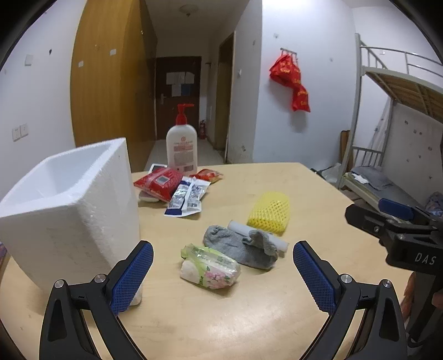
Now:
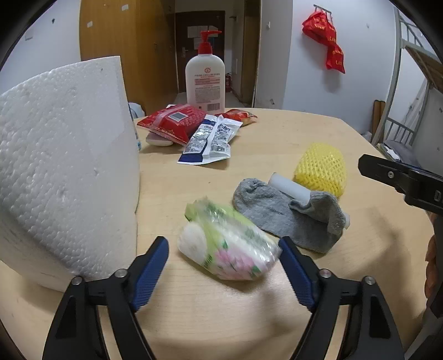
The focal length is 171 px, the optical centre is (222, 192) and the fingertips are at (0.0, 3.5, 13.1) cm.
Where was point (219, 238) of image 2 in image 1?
[204, 265]
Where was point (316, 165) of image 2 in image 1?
[263, 211]
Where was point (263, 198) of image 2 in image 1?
[223, 238]
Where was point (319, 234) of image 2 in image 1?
[264, 257]
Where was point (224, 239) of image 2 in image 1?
[207, 265]
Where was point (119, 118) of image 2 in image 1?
[128, 188]
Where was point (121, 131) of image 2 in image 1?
[130, 196]
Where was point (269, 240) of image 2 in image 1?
[232, 260]
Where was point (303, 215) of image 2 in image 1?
[251, 246]
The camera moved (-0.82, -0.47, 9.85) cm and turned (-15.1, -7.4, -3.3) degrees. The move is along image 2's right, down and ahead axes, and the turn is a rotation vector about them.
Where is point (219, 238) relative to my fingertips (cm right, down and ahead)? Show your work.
In image 1: (204, 265)
Lens distortion: too large to triangulate
Estimated depth ~ 11.7 cm
Right of the camera = (x - centre x) * depth / focal length = (219 - 222) * 11.7 / 171 = -0.2 cm
Down from the camera = (y - centre y) * depth / focal length = (238 - 192) * 11.7 / 171 = 3.1 cm
From the fingertips = (right, down, depth) - fingertips = (-0.2, 3.1, 11.7) - (0.0, 3.5, 13.1) = (-0.2, -0.4, -1.4) cm
Between the fingers? yes
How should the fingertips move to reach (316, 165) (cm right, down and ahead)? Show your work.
In image 1: (263, 211)
Lens distortion: too large to triangulate
Estimated depth ~ 20.3 cm
Right of the camera ~ 12.6 cm
Down from the camera ~ -3.7 cm
From the fingertips = (right, down, depth) - fingertips = (12.6, -3.7, 20.3) - (0.0, 3.5, 13.1) = (12.6, -7.2, 7.2) cm
Between the fingers? no
